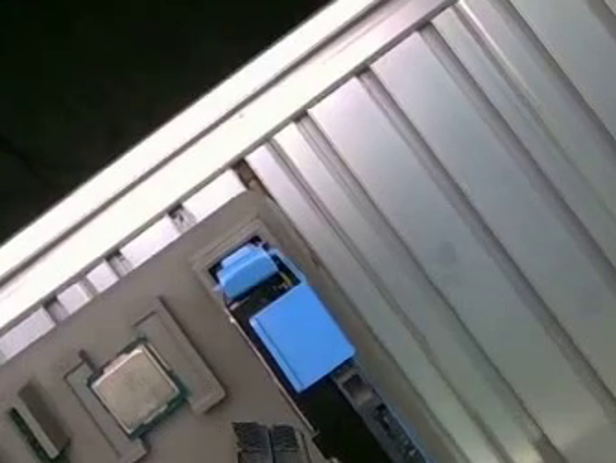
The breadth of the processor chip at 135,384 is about 34 millimetres.
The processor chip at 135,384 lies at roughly 350 millimetres from the camera.
